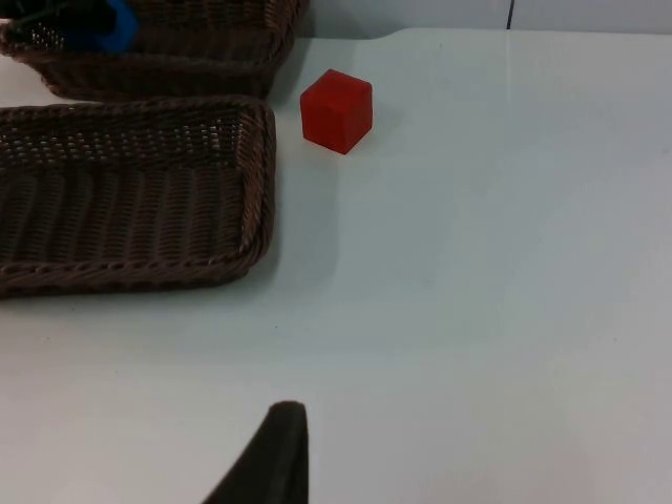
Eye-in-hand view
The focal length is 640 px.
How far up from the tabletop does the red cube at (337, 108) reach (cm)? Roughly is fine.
5

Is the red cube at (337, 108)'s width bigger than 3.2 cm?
Yep.

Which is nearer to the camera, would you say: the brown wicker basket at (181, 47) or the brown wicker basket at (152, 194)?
brown wicker basket at (152, 194)

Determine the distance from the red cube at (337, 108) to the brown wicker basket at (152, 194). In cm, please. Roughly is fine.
18

